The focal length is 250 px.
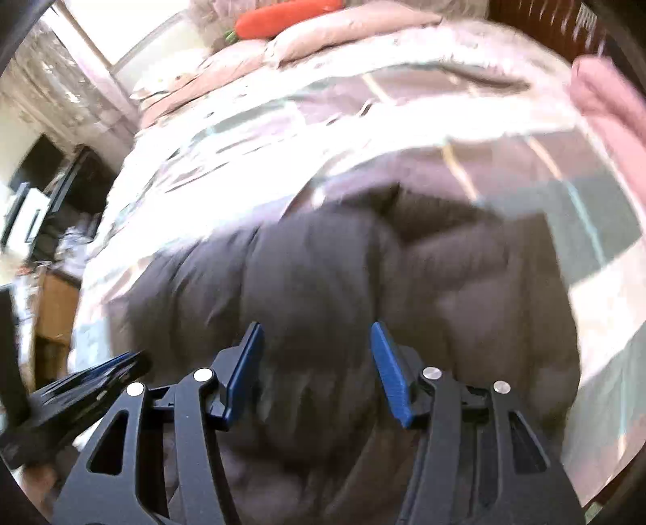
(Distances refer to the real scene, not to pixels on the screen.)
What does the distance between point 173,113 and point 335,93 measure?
756mm

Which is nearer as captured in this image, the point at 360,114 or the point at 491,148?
the point at 491,148

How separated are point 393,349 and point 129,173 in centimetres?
104.4

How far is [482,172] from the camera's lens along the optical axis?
0.306 m

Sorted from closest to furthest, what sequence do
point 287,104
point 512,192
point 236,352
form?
point 236,352 < point 512,192 < point 287,104

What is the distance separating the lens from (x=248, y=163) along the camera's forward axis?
0.458 metres

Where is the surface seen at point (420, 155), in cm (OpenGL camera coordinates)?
(16.1, 17.3, -34.7)

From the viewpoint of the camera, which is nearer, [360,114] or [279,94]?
[360,114]

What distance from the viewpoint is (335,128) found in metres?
0.433

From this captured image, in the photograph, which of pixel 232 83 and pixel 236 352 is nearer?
pixel 236 352

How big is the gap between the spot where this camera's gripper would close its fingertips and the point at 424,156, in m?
0.341

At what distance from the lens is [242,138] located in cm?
50.7

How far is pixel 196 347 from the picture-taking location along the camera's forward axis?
0.185 m

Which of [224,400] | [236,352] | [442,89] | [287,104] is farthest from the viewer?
[287,104]

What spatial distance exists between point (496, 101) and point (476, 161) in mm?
246

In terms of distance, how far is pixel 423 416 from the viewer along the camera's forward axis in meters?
0.061

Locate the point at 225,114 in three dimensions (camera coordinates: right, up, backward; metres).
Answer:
(-0.277, 0.443, -0.602)

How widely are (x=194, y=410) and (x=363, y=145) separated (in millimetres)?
433

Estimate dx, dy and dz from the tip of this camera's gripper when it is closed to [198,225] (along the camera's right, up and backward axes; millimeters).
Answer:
(-230, 109, -297)

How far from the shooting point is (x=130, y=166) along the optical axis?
72.5cm

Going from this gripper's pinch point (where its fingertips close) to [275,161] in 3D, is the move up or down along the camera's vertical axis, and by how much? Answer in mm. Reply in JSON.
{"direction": "up", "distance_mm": 231}

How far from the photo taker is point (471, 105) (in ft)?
1.216

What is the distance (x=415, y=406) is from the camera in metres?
0.065

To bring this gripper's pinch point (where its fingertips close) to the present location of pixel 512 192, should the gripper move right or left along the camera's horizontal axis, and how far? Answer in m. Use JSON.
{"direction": "right", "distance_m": 0.290}

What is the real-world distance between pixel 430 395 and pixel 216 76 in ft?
3.652

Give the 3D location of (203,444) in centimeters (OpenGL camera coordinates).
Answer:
(-2.9, -4.5, -4.4)

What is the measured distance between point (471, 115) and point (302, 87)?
0.433 m
